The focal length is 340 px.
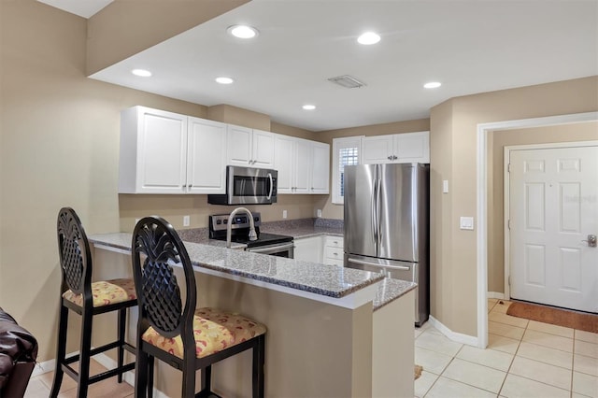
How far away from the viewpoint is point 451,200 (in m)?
3.46

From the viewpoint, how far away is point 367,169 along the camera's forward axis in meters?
3.99

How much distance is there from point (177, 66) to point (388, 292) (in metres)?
2.27

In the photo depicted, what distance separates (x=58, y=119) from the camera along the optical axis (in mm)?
2785

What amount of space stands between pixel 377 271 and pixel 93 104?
328cm

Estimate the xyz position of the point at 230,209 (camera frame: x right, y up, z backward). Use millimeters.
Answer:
(-828, -130, -4148)

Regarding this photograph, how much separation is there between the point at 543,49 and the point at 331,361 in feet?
7.85

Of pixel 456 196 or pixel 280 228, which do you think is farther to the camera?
pixel 280 228

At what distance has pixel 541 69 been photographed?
2652 millimetres

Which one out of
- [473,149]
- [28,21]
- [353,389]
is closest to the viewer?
[353,389]

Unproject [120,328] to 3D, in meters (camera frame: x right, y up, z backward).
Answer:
(-1.22, -0.88, -2.35)

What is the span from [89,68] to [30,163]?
935mm

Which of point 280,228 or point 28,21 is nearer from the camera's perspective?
point 28,21

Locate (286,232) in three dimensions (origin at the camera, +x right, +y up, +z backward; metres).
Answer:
(-0.17, -0.45, -4.68)

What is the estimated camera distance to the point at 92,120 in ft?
9.81

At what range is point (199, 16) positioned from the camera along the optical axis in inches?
79.9

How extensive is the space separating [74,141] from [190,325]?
230cm

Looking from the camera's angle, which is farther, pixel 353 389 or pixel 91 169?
pixel 91 169

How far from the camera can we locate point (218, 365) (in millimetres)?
1880

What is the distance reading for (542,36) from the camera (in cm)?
211

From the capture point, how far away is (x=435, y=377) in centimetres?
269

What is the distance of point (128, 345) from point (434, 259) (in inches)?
118

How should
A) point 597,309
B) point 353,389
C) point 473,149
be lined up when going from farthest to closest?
1. point 597,309
2. point 473,149
3. point 353,389
